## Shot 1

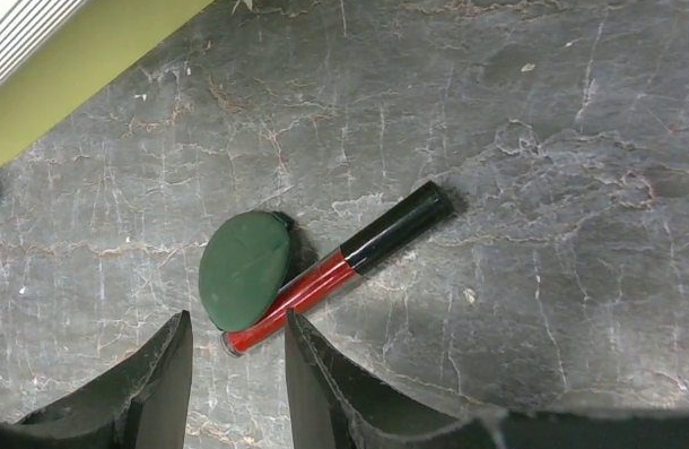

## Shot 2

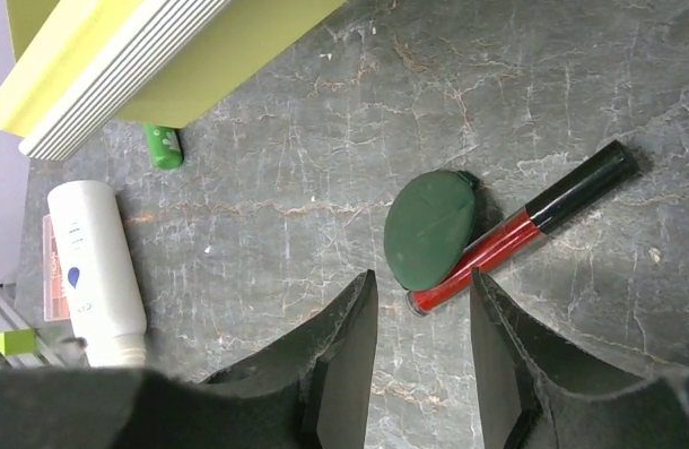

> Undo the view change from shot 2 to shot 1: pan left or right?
left
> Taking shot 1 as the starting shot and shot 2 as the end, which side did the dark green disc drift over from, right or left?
left
